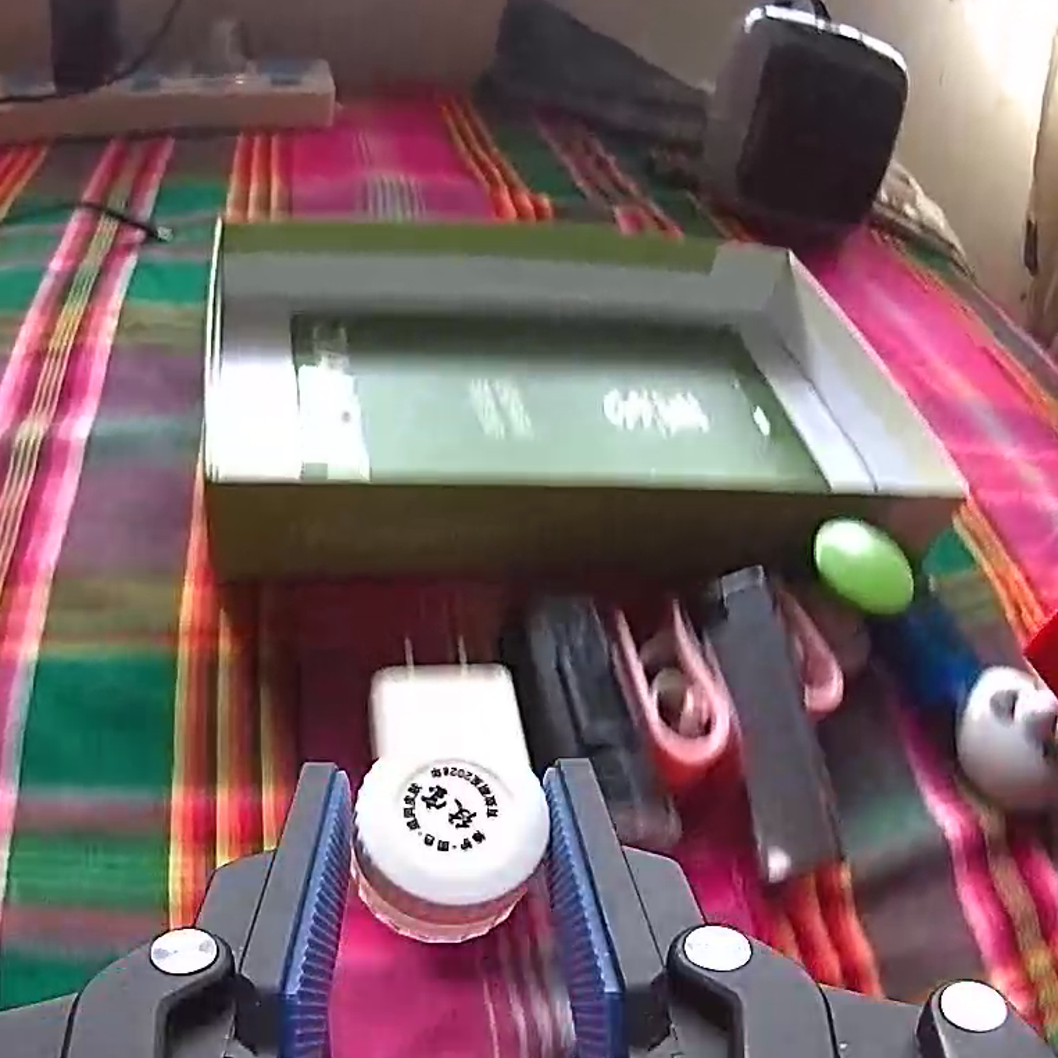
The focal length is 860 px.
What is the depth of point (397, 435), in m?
0.27
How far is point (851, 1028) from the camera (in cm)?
6.8
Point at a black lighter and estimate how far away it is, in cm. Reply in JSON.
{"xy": [586, 701], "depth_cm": 18.7}
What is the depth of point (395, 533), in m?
0.21
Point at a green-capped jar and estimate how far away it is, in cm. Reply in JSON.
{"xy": [864, 567], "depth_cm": 21.9}
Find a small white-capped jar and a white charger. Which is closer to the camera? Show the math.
Small white-capped jar: at (450, 829), depth ~ 10.9 cm
White charger: at (440, 722), depth ~ 18.2 cm
Depths: 10.9 < 18.2
Answer: small white-capped jar
